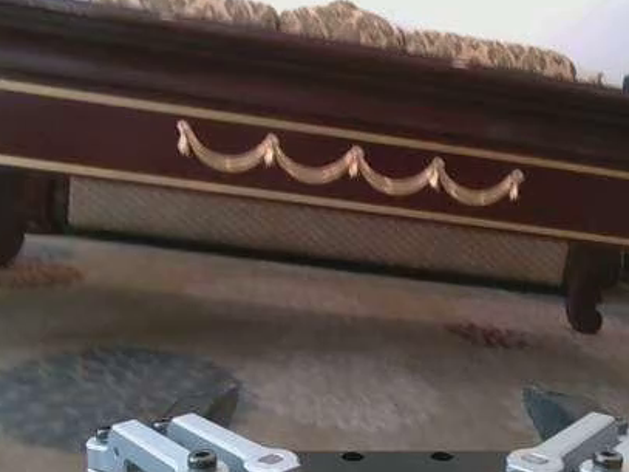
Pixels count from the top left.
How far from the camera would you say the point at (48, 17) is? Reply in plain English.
Looks like 728 millimetres.
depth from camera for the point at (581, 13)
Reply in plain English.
It's roughly 2800 millimetres from the lens.
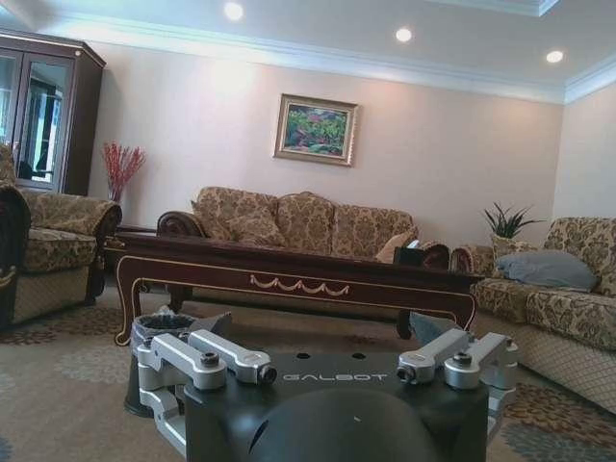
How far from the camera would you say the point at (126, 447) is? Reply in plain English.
Looks like 952 millimetres.
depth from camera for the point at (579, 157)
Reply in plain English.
It's roughly 3672 millimetres from the lens.
